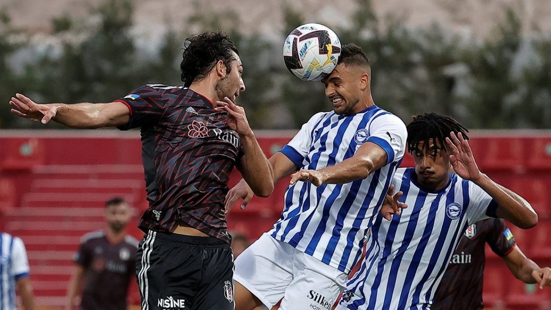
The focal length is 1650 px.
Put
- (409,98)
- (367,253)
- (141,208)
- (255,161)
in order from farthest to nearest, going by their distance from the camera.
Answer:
(409,98)
(141,208)
(367,253)
(255,161)

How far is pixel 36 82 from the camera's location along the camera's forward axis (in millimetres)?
46000

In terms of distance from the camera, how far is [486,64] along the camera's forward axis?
43.5 m

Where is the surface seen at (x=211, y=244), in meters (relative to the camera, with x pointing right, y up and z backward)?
(-0.39, -0.54, -9.94)

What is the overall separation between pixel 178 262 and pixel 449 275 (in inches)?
152

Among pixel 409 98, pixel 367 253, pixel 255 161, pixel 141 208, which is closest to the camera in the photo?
pixel 255 161

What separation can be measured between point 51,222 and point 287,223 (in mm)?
15540

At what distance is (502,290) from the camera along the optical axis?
78.7 feet

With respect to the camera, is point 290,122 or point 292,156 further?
point 290,122

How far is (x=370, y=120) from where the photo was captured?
1095 cm

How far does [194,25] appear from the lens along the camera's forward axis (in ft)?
167

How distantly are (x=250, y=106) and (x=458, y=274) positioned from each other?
33258 mm

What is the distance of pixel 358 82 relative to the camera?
11133 mm

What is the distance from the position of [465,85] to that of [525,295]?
978 inches

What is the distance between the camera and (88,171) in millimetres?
26078

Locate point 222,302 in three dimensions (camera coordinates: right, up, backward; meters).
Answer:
(-0.32, -0.88, -9.88)

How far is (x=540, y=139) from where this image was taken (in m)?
23.7

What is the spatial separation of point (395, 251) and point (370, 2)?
120ft

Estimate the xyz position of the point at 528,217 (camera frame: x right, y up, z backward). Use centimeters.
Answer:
(166, -41, -1086)

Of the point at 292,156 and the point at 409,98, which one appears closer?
the point at 292,156

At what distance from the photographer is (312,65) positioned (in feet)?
35.8

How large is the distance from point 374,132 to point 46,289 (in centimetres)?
1595

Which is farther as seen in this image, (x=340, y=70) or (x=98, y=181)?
(x=98, y=181)
